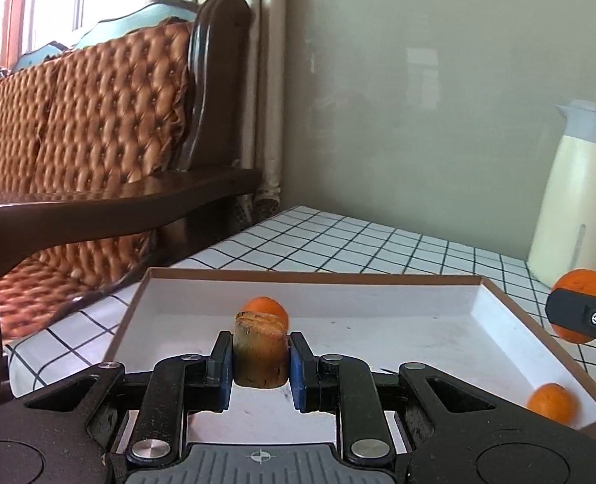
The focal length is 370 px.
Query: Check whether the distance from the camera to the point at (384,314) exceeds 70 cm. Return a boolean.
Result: False
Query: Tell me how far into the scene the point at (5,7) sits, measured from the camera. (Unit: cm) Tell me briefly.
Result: Close to 106.4 cm.
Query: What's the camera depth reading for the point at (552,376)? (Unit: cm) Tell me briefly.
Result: Its depth is about 23.9 cm.
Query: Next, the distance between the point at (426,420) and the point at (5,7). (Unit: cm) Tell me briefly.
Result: My estimate is 203.3 cm.
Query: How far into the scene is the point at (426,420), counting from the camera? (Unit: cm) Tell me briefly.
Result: Somewhere near 7.1 cm.
